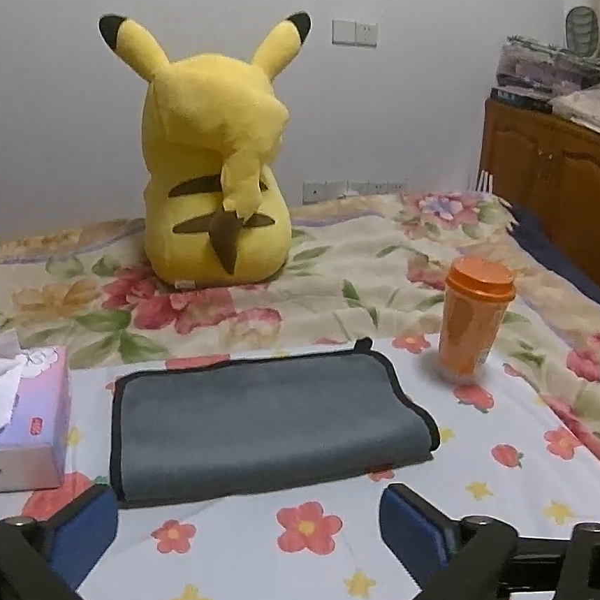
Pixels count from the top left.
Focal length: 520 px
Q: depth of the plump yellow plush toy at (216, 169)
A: Approx. 72.9 centimetres
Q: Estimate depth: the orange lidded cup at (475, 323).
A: Approx. 53.7 centimetres
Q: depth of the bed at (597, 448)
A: Approx. 49.8 centimetres
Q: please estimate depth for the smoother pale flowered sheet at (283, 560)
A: Approx. 39.1 centimetres
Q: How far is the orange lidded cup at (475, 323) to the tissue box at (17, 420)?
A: Approx. 47.6 centimetres
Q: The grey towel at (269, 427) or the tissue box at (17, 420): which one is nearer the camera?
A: The tissue box
